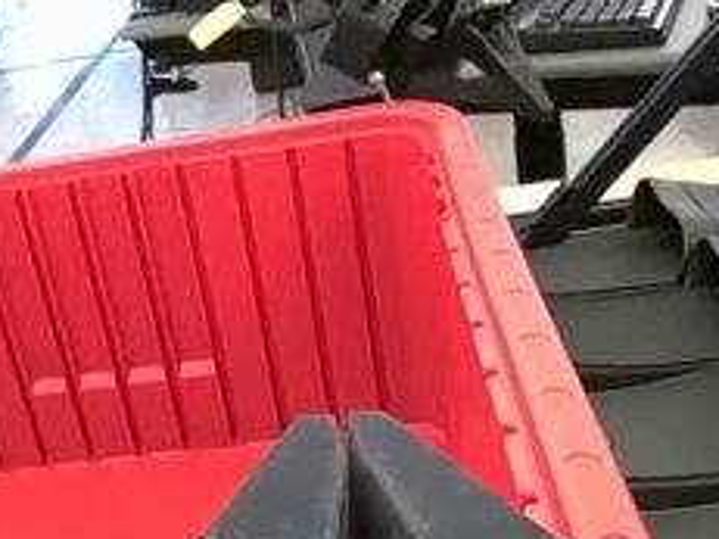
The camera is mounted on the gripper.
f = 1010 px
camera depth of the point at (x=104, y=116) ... 449.7 centimeters.
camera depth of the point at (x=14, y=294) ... 59.5 centimeters.
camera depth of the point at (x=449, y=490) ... 8.5 centimeters.
